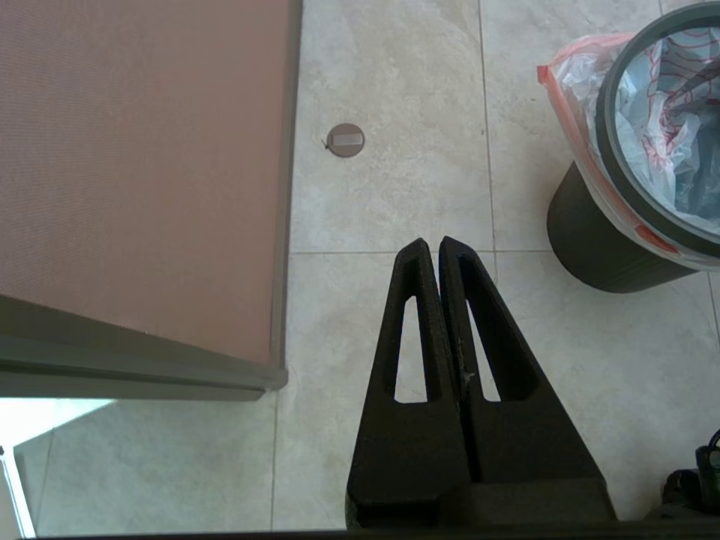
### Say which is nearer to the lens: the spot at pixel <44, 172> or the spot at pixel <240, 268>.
The spot at pixel <44, 172>

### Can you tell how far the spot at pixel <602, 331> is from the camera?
25.7 inches

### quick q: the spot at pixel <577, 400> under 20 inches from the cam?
No

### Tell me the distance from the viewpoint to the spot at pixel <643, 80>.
18.1 inches

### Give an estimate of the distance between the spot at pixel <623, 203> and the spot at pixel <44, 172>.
16.9 inches

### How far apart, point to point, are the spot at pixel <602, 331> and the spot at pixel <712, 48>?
14.3 inches

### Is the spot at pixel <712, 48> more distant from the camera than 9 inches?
Yes

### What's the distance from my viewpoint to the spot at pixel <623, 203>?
16.6 inches

